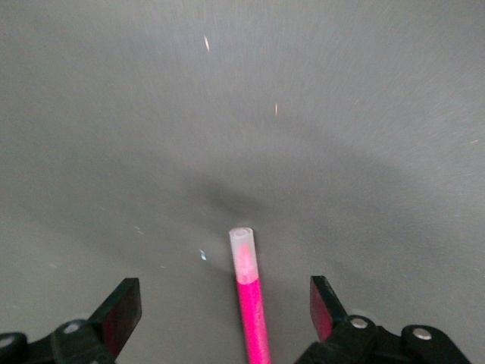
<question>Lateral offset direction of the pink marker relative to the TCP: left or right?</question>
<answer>right</answer>
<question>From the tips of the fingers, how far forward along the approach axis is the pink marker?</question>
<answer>0.037 m</answer>
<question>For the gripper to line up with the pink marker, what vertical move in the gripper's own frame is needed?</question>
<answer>0.020 m down</answer>
